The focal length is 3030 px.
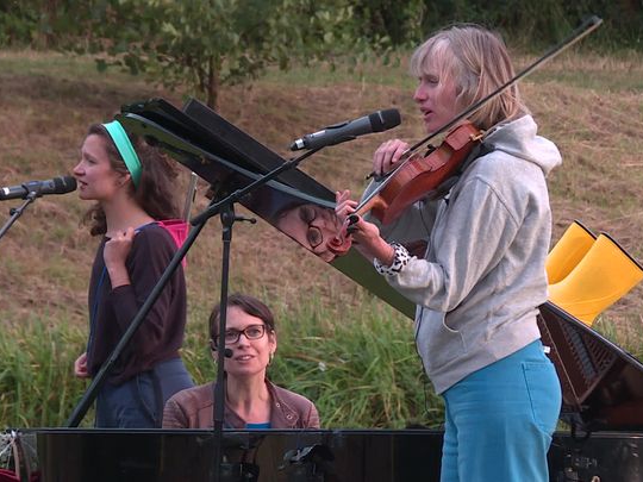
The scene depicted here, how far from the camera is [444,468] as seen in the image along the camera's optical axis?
24.0ft

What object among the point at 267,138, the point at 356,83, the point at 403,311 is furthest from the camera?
the point at 356,83

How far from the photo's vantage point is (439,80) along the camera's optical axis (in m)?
7.10

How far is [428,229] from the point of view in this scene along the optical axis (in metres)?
7.42

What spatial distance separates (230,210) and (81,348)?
23.3 ft

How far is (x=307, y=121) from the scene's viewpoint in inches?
911

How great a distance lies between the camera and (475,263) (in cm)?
682

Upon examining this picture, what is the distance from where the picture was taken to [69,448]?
310 inches

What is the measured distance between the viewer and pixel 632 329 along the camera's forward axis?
49.8 ft

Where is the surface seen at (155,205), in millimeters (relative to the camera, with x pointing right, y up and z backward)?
(-559, 120, -10177)

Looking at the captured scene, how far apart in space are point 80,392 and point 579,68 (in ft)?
54.9

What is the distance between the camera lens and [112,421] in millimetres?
9864

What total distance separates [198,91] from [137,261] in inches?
477

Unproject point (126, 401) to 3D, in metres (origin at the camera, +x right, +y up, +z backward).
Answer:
(-0.63, -0.52, -9.79)

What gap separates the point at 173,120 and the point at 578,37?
3.82ft

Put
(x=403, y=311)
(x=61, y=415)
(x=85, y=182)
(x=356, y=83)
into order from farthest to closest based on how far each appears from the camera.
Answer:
(x=356, y=83) > (x=61, y=415) > (x=85, y=182) > (x=403, y=311)

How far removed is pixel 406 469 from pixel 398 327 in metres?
6.38

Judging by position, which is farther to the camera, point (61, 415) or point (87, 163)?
point (61, 415)

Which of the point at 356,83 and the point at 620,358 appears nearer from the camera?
the point at 620,358

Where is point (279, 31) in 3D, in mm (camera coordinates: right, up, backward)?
(-289, 1433, -20686)

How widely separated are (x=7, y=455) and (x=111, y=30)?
12719mm

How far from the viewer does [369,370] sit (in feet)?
46.0

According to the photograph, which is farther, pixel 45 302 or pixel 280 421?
pixel 45 302
